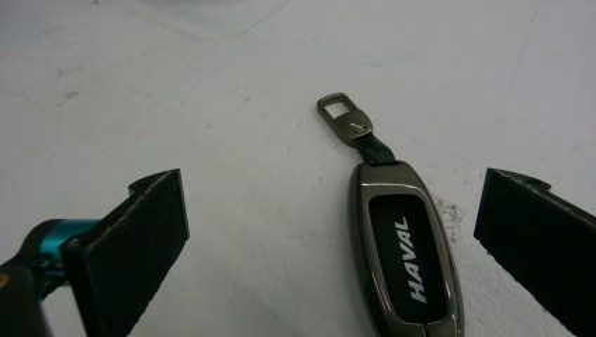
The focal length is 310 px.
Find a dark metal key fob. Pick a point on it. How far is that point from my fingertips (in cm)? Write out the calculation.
Where the fingertips would meet: pixel (321, 185), depth ≈ 11.2 cm
Dark metal key fob: pixel (399, 247), depth ≈ 13.1 cm
Forward = object depth - fingertip depth = 13.1 - 11.2 = 1.9 cm
Right of the fingertips ≈ 3.5 cm
Down from the fingertips ≈ 2.8 cm
Straight-line distance = √(forward² + right² + down²) = √(1.9² + 3.5² + 2.8²) = 4.9 cm
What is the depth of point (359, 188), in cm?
14.3
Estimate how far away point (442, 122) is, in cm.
19.0
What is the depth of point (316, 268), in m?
0.139
